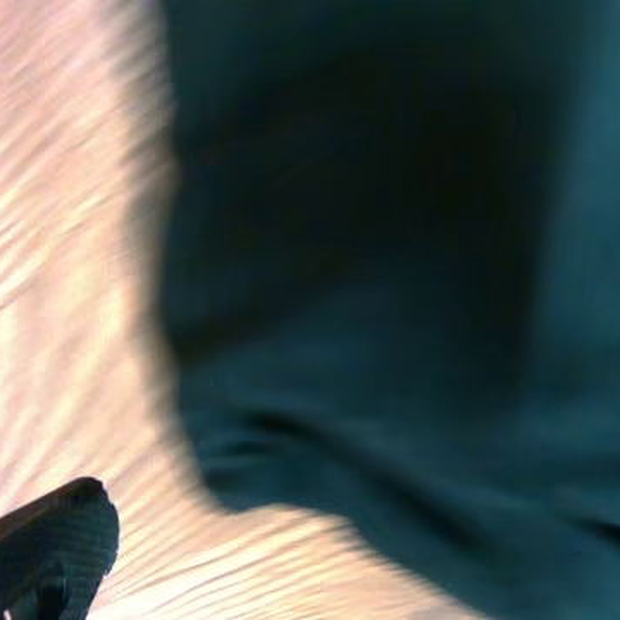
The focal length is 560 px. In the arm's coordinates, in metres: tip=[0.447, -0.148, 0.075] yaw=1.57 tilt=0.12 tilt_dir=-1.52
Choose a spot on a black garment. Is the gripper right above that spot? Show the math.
Black garment: pixel (545, 267)
Going straight down, the gripper lands at: (406, 306)
Error right in the image ~ 0.038 m
Error up in the image ~ 0.014 m
Image right, in the arm's axes = (cos(yaw), sin(yaw)) = (cos(1.57), sin(1.57)) = (0.001, 1.000)
Image up, in the arm's axes = (-sin(yaw), cos(yaw)) = (-1.000, 0.001)
Move = error right * image right + error up * image up = 0.038 * (0.001, 1.000) + 0.014 * (-1.000, 0.001) = (-0.014, 0.038) m
New position = tip + move = (0.447, -0.148) + (-0.014, 0.038) = (0.433, -0.110) m
Distance to move = sqrt((-0.014)**2 + 0.038**2) = 0.040 m
Lined up (within 0.02 m)? 0.040 >= 0.02, so no
